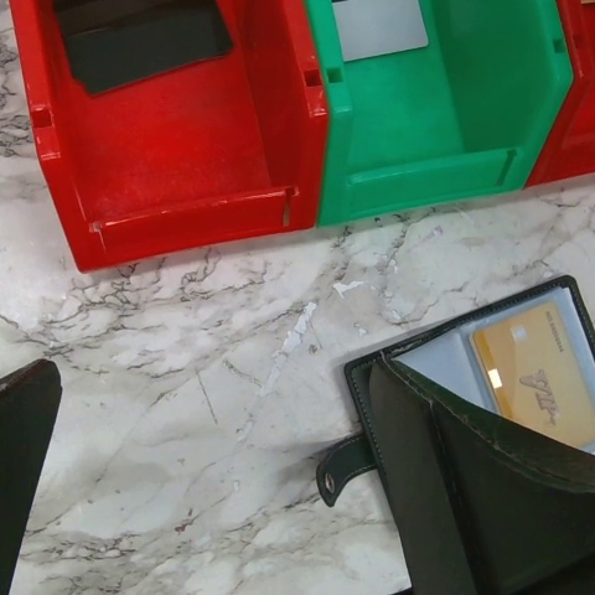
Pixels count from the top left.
Compared with the fingertips, the gold credit card at <524, 352> sits off to the side by 17.0 centimetres right.
The remaining forward travel before the fingers are even with the gold credit card at <524, 352> is 9.4 centimetres.
